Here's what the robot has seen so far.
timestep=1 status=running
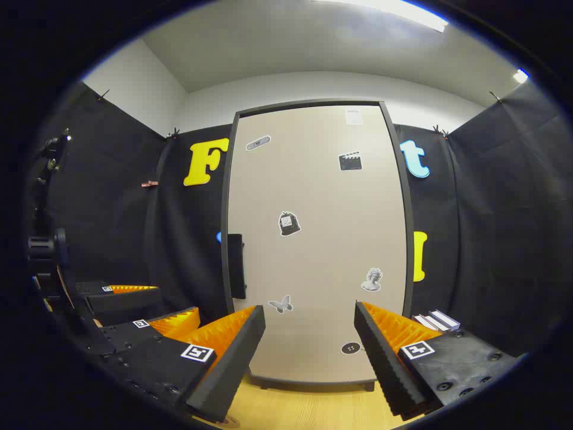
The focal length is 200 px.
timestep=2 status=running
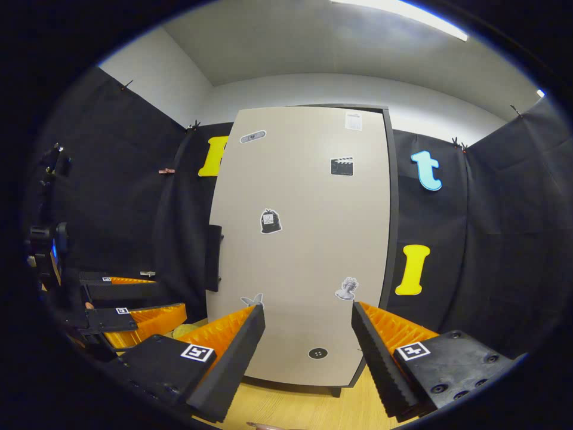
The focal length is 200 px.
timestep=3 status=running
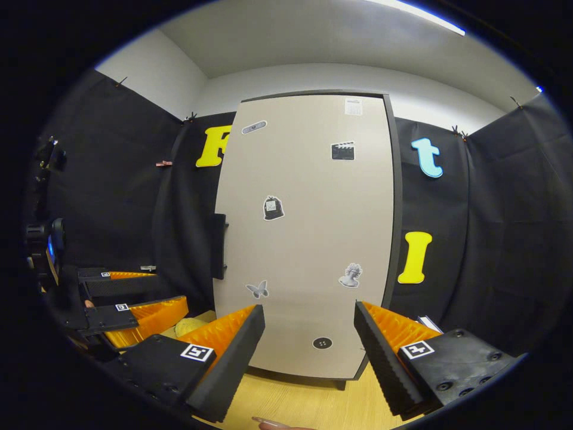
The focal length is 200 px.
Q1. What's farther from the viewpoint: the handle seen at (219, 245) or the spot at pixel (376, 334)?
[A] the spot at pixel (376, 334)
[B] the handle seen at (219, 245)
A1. [B] the handle seen at (219, 245)

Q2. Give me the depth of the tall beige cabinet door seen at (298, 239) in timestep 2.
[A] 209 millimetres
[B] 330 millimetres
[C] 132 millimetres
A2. [B] 330 millimetres

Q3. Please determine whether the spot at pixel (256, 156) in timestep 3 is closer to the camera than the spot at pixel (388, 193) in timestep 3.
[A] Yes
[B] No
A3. [B] No

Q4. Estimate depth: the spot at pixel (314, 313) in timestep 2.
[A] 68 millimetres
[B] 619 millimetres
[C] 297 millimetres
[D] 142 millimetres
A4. [C] 297 millimetres

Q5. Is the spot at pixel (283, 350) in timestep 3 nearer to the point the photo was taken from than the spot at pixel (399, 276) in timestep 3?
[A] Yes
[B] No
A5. [A] Yes

